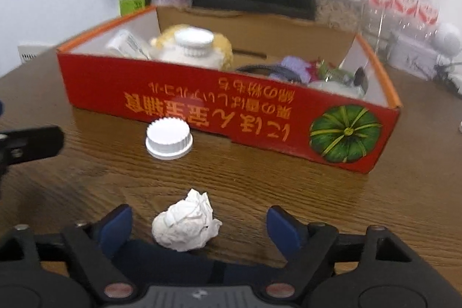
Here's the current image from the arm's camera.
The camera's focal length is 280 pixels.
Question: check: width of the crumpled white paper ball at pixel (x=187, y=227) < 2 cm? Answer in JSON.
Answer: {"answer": false}

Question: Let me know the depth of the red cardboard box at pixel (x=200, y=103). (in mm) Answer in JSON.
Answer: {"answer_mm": 232}

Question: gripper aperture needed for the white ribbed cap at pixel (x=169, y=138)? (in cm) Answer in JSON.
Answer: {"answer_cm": 4.0}

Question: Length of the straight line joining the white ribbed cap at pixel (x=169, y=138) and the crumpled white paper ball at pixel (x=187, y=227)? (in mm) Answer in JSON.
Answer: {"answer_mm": 95}

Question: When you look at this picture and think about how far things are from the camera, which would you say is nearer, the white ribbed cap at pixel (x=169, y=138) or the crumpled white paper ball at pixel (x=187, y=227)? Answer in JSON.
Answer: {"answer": "crumpled white paper ball"}

